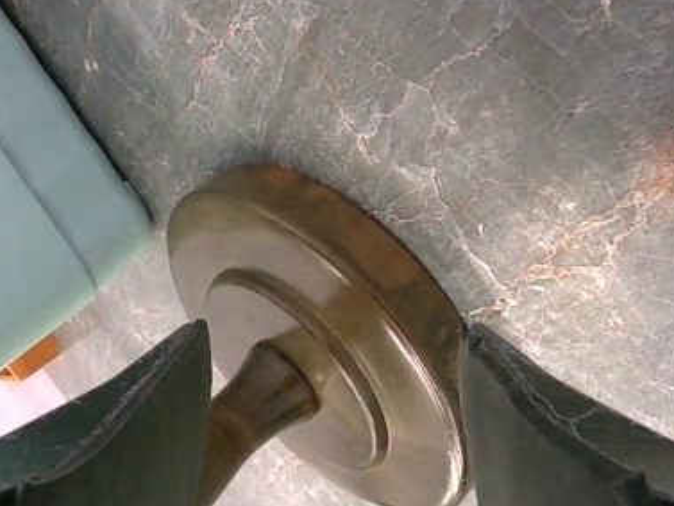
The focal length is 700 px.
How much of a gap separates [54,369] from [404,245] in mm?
659

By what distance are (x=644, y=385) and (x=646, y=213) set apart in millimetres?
52

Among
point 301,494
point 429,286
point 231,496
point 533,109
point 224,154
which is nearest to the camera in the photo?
point 533,109

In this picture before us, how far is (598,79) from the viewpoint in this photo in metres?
0.140

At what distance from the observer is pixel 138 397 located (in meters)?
0.101

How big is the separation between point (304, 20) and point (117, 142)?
157 millimetres

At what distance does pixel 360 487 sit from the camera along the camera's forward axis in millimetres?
284

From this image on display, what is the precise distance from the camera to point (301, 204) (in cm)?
21.8

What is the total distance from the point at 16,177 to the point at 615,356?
0.250m

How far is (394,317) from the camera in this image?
8.07 inches

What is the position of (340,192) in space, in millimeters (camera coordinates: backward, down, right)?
(-221, -19, 1)

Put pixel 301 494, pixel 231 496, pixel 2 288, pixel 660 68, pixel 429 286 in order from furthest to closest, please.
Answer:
pixel 231 496 > pixel 301 494 > pixel 2 288 > pixel 429 286 > pixel 660 68

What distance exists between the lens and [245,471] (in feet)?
1.557

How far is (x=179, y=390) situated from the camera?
0.119 metres

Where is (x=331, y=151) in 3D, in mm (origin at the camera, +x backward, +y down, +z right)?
(-213, -31, -2)

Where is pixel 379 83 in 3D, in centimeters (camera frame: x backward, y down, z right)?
(-18.3, -4.4, 1.1)

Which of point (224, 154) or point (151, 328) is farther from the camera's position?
point (151, 328)

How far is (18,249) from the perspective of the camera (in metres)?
0.299

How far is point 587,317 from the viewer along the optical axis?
178 mm

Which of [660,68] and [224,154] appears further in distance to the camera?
[224,154]

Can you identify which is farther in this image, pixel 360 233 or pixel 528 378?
pixel 360 233

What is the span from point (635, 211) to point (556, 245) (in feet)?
0.080

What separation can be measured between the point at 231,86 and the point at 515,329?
119 mm
